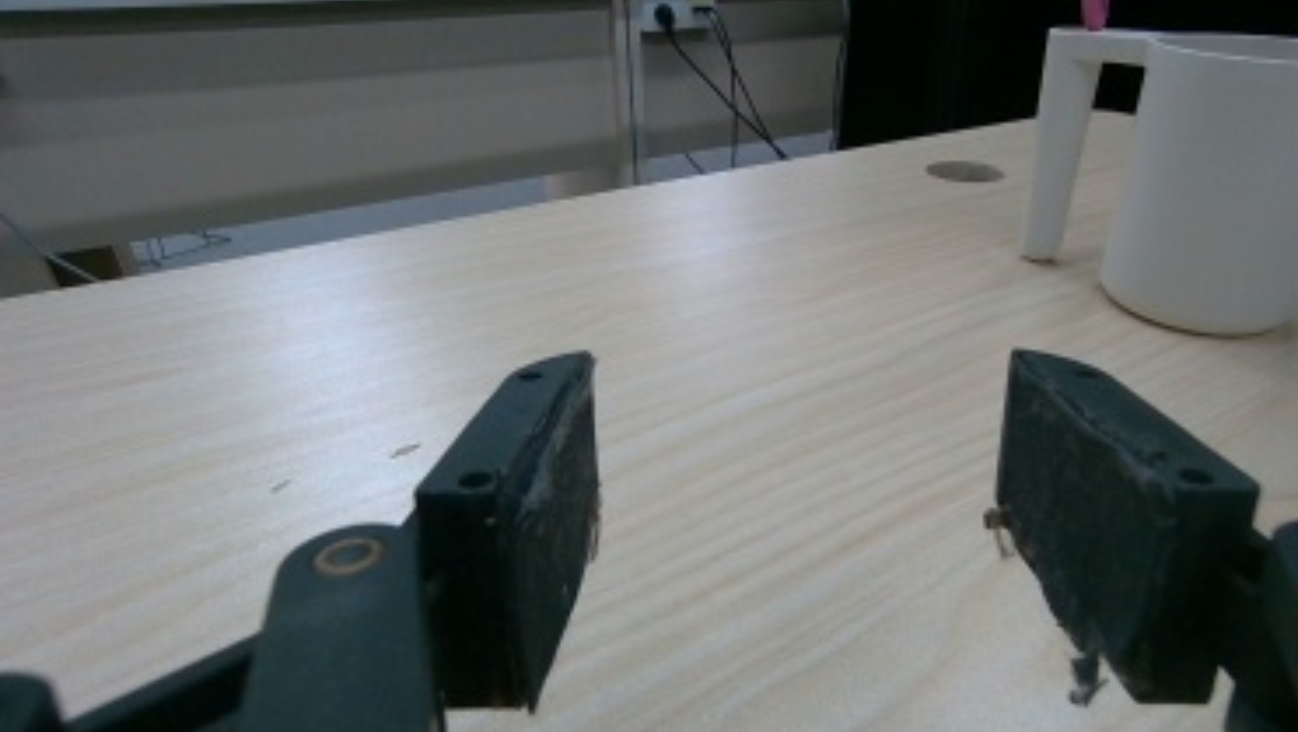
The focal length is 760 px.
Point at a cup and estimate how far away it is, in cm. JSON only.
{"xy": [1247, 176], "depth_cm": 25.1}
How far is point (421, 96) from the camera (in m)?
1.35
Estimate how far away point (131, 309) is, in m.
0.30
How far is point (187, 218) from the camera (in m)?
1.24
